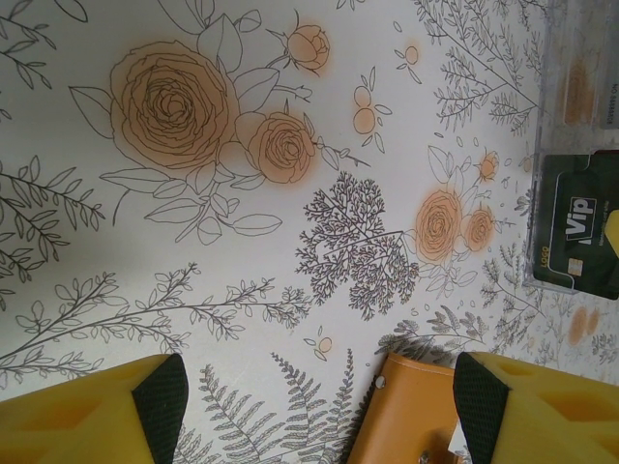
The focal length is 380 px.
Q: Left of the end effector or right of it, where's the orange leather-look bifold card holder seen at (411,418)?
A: right
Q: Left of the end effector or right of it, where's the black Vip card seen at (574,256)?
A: right
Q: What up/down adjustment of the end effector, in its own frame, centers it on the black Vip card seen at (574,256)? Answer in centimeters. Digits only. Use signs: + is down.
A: 5.3
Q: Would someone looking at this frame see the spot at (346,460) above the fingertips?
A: no
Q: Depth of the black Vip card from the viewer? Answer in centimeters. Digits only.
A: 25.3
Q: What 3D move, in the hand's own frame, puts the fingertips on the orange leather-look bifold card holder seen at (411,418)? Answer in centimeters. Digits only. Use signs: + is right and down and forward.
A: [5.1, 10.4, 6.7]
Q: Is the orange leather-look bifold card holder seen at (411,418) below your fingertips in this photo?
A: yes
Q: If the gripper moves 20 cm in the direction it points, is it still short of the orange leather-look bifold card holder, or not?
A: no
